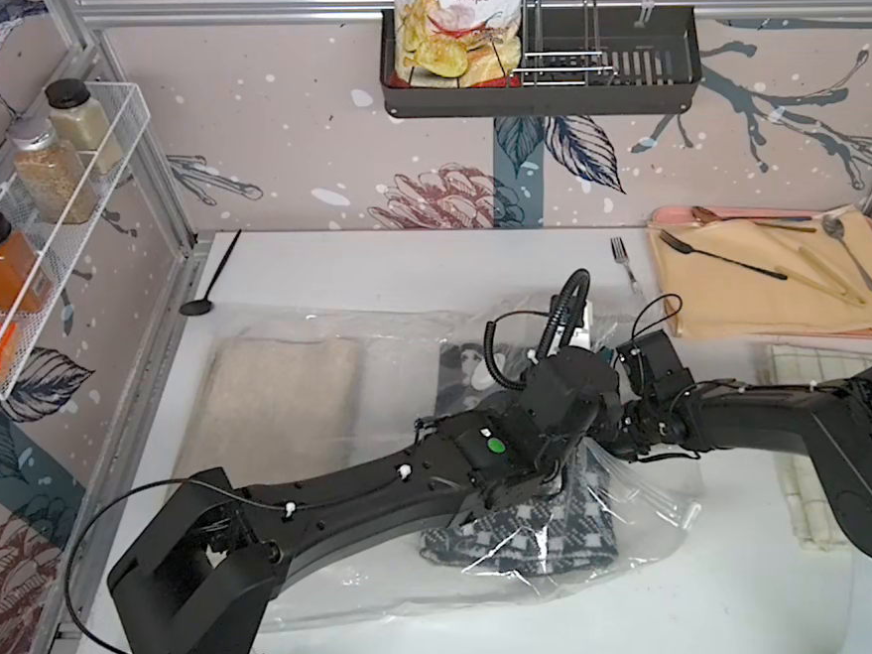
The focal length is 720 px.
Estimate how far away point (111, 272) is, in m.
1.088
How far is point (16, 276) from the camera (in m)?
0.697
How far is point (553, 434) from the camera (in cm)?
62.1
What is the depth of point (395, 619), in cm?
83.4
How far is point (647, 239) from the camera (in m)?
1.207
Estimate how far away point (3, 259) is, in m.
0.675
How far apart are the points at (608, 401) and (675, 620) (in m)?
0.381
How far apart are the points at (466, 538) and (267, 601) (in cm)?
42.8
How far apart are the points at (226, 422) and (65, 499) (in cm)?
22.3
